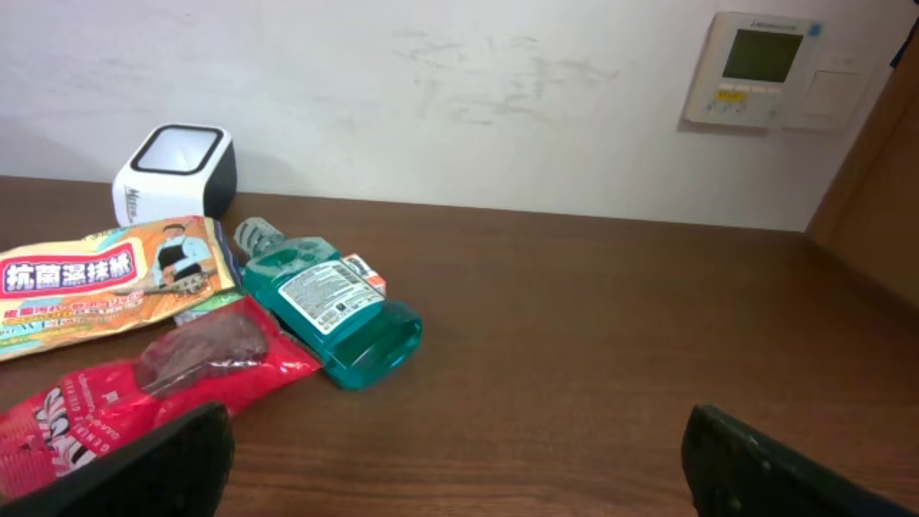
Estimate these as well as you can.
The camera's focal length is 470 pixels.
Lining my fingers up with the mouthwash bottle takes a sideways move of 7 centimeters left.
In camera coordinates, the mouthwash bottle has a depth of 33 centimeters.
